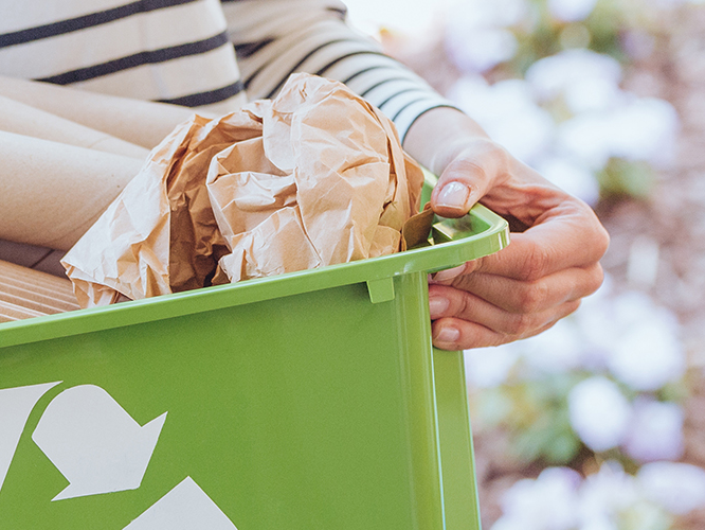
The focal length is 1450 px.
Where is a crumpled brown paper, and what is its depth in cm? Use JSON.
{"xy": [255, 196], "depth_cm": 69.7}
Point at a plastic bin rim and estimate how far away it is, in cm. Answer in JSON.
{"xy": [44, 329], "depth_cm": 62.0}
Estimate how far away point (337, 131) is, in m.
0.710
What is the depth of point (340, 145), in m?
0.699
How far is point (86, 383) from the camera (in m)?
0.643
